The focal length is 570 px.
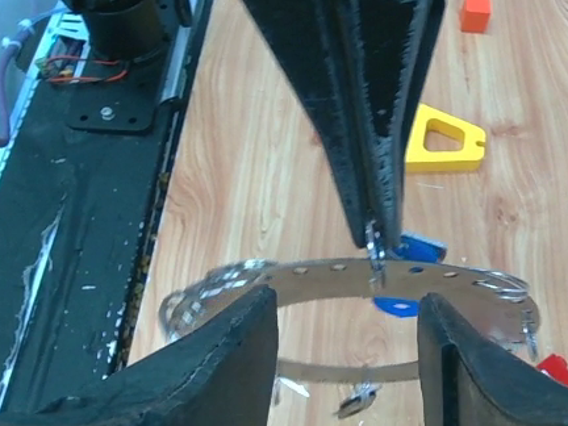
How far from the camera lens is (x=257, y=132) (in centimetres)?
49.8

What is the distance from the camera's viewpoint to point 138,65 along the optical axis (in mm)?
529

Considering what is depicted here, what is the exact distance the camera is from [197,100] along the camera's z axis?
519mm

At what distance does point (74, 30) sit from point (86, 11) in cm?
9.8

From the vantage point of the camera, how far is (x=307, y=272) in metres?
0.166

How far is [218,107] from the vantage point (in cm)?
51.5

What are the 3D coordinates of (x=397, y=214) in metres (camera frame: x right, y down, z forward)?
(0.031, 0.001, 0.152)

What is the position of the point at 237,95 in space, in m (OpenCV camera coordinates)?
(-0.040, -0.105, 0.521)

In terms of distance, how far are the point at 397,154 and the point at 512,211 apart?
34.3cm

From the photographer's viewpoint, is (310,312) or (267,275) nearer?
(267,275)

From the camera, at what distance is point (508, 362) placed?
8.7 centimetres

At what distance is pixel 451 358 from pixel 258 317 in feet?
0.159

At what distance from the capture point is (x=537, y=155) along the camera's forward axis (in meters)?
0.471

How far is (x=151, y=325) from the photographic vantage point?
0.413m

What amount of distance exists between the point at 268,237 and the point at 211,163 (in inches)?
3.38

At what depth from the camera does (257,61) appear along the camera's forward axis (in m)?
0.543

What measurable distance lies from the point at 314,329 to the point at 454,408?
1.093 ft

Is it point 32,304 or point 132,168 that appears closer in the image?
point 32,304

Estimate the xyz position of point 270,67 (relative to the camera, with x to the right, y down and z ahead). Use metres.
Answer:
(-0.011, -0.135, 0.537)

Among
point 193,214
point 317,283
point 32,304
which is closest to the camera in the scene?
point 317,283

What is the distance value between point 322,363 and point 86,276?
185 mm

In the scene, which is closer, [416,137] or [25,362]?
[25,362]

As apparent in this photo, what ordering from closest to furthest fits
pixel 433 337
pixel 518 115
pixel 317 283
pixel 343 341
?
pixel 433 337
pixel 317 283
pixel 343 341
pixel 518 115
